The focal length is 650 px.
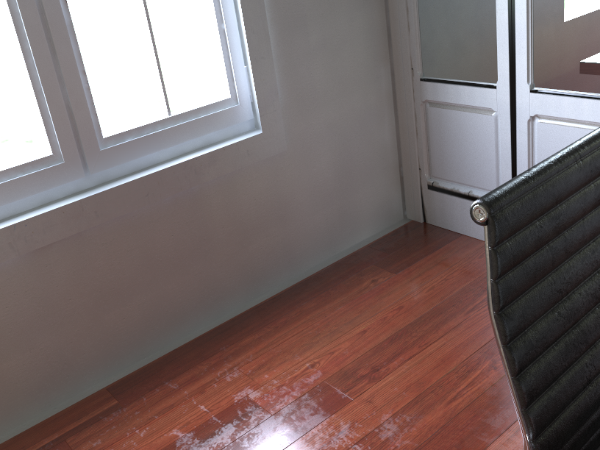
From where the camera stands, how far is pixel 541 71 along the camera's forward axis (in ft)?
8.01

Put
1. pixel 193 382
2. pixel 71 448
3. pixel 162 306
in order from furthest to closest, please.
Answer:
1. pixel 162 306
2. pixel 193 382
3. pixel 71 448

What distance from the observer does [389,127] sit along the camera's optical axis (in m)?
3.09

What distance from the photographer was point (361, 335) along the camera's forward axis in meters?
2.45

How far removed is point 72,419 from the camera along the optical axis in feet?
7.38

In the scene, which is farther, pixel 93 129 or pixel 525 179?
pixel 93 129

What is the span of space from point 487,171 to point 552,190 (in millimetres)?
1830

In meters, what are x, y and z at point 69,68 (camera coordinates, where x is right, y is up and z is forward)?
(-0.77, 0.52, 2.14)

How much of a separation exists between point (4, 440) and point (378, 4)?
2.26 meters

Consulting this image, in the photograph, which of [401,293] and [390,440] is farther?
[401,293]

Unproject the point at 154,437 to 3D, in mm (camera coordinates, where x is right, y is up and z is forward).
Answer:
(-468, -678, 2115)

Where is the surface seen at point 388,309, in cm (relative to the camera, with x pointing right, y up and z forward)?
(35, -33, 258)

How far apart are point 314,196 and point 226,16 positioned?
87 centimetres

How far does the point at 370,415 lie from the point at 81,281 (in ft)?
3.56

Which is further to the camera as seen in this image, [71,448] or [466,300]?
[466,300]

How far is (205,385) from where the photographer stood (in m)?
2.31

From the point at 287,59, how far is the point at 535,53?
3.13 ft

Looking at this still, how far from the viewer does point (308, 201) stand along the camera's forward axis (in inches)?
113

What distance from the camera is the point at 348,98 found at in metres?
2.88

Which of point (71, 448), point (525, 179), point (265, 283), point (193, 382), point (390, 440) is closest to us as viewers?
point (525, 179)

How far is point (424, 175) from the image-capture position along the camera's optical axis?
310 cm

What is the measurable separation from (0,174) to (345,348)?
4.35ft

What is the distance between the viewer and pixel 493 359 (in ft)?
7.30
